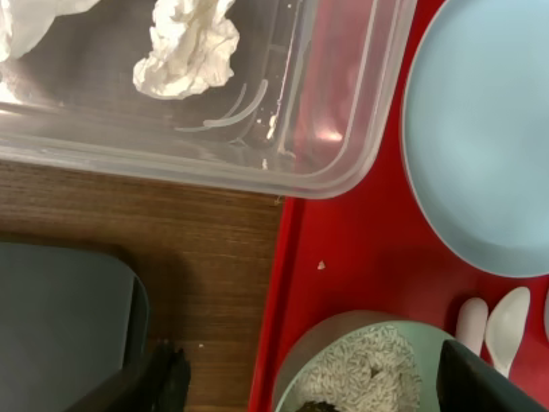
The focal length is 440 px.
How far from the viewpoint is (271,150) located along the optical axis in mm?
223

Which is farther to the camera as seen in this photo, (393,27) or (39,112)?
(39,112)

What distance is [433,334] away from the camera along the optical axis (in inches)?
8.73

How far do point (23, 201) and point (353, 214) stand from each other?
16.3 centimetres

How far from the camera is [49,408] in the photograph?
0.226 meters

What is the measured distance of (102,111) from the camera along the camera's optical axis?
20.9 centimetres

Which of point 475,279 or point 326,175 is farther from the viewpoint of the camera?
point 475,279

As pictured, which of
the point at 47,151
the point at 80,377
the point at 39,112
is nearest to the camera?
the point at 47,151

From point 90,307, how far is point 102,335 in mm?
16

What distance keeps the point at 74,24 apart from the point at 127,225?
0.094m

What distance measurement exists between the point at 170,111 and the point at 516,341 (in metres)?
0.257

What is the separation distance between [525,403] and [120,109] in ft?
0.652

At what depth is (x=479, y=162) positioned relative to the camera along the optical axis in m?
0.252

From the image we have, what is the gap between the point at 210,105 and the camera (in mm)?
217

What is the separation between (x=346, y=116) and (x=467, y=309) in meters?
0.182

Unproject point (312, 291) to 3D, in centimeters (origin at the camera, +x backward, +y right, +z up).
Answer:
(-24.5, 2.2, -4.8)

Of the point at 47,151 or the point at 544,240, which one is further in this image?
the point at 544,240

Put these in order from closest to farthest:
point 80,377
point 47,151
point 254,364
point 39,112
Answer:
point 47,151 < point 39,112 < point 80,377 < point 254,364

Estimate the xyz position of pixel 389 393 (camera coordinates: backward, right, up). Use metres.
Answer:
(-0.248, 0.067, -0.109)

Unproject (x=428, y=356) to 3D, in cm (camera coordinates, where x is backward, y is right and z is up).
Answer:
(-24.6, 9.0, -8.7)

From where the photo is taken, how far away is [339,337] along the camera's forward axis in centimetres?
21.6

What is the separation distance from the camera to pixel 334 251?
244mm

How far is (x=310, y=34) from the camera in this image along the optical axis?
0.217 m
